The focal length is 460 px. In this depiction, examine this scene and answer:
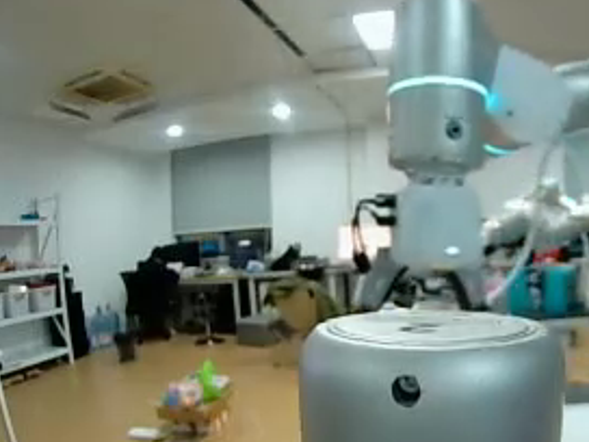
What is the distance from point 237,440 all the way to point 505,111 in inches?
96.54

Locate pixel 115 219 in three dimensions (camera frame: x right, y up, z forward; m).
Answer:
(-2.274, 0.058, 5.479)

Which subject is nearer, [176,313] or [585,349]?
[585,349]

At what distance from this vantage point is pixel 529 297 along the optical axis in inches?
58.43

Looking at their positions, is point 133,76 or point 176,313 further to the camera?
point 176,313

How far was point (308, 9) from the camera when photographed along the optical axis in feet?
9.619

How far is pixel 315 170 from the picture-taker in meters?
5.452

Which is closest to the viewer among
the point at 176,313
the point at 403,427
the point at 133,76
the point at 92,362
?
the point at 403,427

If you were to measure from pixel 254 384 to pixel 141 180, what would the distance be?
3.500 metres

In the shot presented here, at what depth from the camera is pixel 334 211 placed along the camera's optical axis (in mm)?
5333

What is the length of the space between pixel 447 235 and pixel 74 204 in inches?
208.27

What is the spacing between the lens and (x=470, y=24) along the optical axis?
0.394 metres

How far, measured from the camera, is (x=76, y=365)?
13.970ft

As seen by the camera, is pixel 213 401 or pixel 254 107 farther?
pixel 254 107

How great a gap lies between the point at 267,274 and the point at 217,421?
2598 mm

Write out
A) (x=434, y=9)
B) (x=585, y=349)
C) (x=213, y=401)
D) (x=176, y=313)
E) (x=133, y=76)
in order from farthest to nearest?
(x=176, y=313) > (x=133, y=76) > (x=585, y=349) > (x=213, y=401) > (x=434, y=9)

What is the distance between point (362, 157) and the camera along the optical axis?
206.67 inches

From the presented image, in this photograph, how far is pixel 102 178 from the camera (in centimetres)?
530.4

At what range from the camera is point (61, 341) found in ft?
14.678

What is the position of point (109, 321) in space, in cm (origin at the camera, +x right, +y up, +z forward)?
(-231.1, -111.3, 517.8)

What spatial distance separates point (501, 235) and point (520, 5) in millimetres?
1986

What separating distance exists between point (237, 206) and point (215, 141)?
0.921 metres

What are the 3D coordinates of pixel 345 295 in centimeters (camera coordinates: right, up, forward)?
(55.5, -82.5, 502.7)
